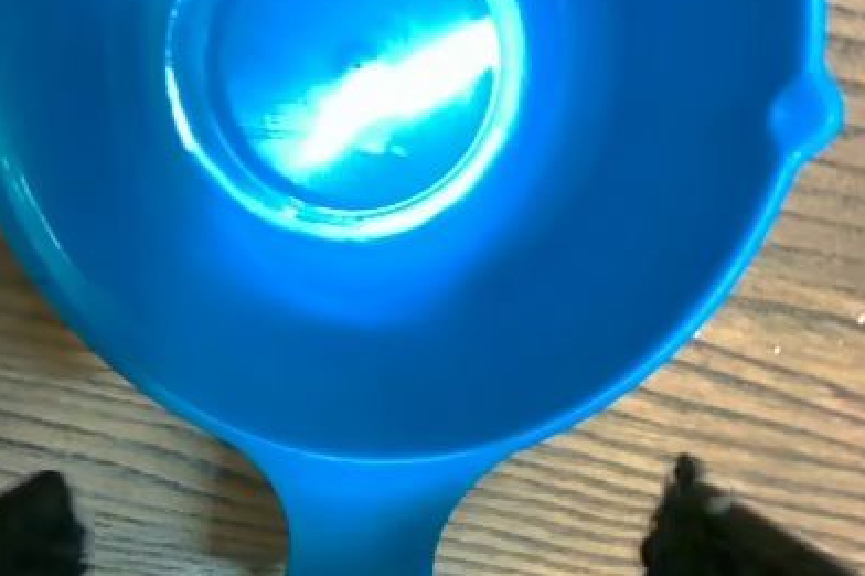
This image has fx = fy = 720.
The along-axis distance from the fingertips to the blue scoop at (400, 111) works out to 4 cm.
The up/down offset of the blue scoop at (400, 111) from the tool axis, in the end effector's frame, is 4 cm up.
